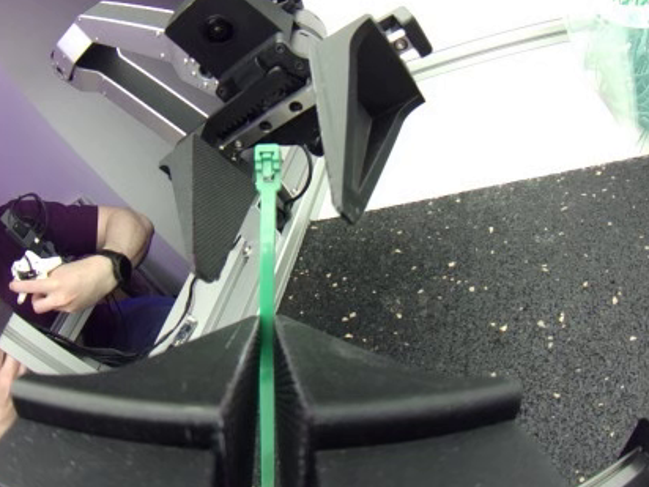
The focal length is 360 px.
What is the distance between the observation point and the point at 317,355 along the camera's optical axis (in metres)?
0.068

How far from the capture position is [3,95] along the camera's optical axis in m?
0.827

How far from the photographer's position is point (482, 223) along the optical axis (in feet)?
1.097

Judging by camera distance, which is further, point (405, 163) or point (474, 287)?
point (405, 163)

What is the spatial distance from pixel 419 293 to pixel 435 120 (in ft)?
1.017

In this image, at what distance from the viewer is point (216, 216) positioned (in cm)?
16.1

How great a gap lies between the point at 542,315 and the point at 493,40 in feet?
1.699

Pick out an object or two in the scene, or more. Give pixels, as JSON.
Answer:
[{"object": "tie", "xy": [263, 262]}]

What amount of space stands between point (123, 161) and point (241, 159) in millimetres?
1282

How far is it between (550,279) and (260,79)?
0.267m

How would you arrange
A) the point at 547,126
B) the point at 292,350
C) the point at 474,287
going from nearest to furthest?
the point at 292,350 → the point at 474,287 → the point at 547,126

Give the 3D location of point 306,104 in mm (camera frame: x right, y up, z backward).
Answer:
(-7, 67, -163)

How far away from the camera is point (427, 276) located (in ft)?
1.080

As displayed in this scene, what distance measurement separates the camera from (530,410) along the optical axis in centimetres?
20.4

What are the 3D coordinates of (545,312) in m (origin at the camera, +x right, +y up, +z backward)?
(0.179, -0.056, -0.244)

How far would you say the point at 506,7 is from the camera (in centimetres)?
48.5

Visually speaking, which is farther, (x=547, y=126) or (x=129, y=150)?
(x=129, y=150)

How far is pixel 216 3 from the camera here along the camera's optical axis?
13.9 centimetres
